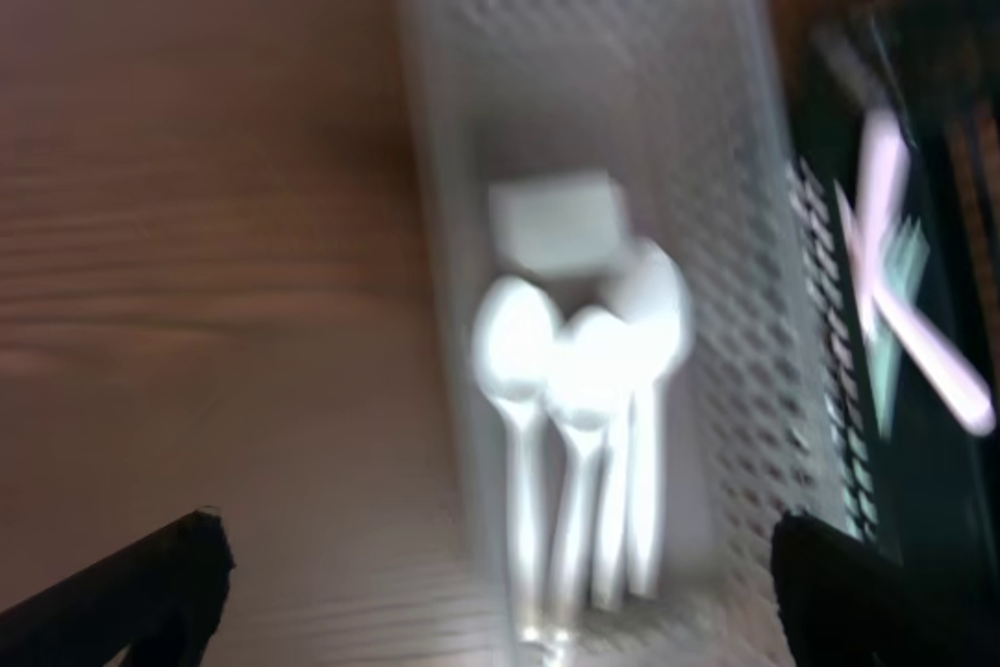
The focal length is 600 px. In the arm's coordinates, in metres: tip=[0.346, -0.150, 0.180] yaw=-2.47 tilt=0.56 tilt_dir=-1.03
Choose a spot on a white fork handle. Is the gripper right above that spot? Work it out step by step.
White fork handle: at (947, 369)
Where the gripper would land: (457, 446)
Gap right in the image ≈ 0.236 m
Gap up in the image ≈ 0.038 m
Image right, in the arm's axes = (cos(yaw), sin(yaw)) = (cos(-2.47), sin(-2.47)) = (-0.783, -0.622)
Image up, in the arm's axes = (-sin(yaw), cos(yaw)) = (0.622, -0.783)
Move = gap right × image right + gap up × image up = 0.236 × (-0.783, -0.622) + 0.038 × (0.622, -0.783) = (-0.161, -0.177) m
Target = tip + move = (0.346, -0.150) + (-0.161, -0.177) = (0.185, -0.327) m
Distance to move = √((-0.161)² + (-0.177)²) = 0.239 m
Lined up (within 0.02 m)? 0.239 ≥ 0.02, so no
